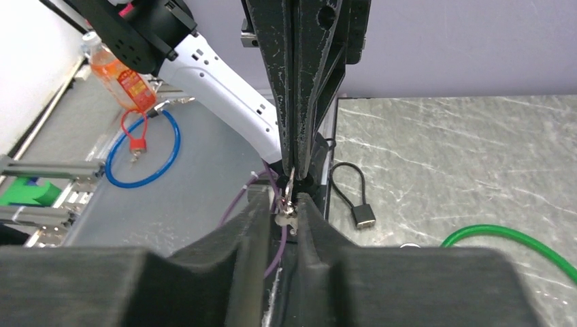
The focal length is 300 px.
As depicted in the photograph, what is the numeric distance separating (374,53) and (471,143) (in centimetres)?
26.3

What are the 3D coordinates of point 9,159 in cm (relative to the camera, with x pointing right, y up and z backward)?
(-68.6, 0.7, -70.4)

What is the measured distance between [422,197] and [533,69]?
0.373 meters

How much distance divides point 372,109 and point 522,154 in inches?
11.34

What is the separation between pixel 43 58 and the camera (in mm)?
2285

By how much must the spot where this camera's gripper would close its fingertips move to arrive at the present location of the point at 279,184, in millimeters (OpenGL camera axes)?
(-16, -16, -319)

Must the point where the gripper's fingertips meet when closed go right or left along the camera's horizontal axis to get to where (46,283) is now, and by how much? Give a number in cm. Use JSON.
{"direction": "left", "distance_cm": 2.1}

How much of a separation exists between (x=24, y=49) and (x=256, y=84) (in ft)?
7.926

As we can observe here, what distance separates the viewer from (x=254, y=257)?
83mm

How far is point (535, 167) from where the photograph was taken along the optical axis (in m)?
0.509

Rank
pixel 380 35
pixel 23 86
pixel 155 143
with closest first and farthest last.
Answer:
pixel 380 35, pixel 155 143, pixel 23 86

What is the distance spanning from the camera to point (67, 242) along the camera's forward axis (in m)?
0.571

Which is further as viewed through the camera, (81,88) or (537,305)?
(81,88)

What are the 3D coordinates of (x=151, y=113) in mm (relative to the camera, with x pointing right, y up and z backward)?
(-360, 123, -743)

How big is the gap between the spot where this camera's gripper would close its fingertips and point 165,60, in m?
0.282

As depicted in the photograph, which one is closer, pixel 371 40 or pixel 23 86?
pixel 371 40

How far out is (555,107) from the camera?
1.895 ft

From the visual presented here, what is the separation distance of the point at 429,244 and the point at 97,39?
2.526ft

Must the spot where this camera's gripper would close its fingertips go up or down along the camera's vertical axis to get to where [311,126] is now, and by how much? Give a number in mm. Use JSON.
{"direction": "up", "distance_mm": 37}

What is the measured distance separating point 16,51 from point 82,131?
75.1 cm

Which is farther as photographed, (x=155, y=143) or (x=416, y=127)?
(x=155, y=143)

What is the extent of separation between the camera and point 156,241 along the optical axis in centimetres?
53.7

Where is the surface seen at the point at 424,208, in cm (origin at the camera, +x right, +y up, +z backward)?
(22.0, -7.8, -49.7)

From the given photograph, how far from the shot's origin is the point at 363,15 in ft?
0.509

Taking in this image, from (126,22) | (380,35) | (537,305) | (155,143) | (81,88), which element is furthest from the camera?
(81,88)

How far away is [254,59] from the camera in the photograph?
2.260 feet

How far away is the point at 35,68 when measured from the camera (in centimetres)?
221.9
